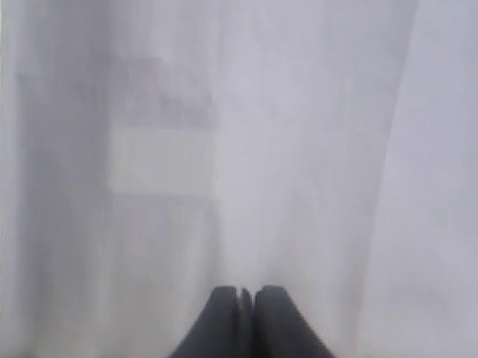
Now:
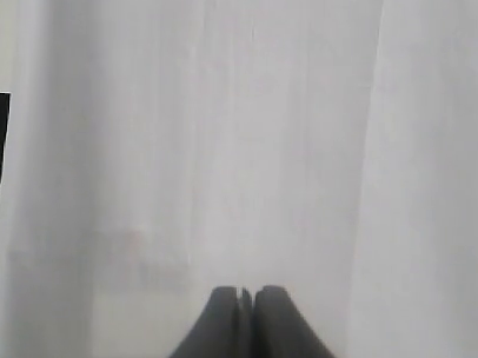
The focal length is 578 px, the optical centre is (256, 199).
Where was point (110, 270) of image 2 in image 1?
[127, 100]
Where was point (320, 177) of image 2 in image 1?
[369, 2]
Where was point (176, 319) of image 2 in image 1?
[199, 158]
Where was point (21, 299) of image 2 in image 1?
[33, 127]
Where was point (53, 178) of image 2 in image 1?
out of view
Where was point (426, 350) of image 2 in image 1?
[464, 202]
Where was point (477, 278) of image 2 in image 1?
out of view
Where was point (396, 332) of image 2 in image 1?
[434, 183]
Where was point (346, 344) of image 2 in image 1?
[379, 192]
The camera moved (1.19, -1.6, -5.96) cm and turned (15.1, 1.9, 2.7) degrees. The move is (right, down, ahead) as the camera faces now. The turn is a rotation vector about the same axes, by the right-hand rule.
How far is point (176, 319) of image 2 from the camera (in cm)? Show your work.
Match in image 1: (199, 158)
Lens distortion: small
With the camera's turn undone = (199, 158) rotated by (-15.1, -1.9, -2.7) degrees = (180, 315)
Parallax in x = 180 - 176 = 4 px, too small to triangulate
Depth by eye: about 65.8 cm
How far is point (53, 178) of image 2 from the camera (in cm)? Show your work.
Match in image 1: out of view, so can't triangulate
Depth by eye: about 64.3 cm
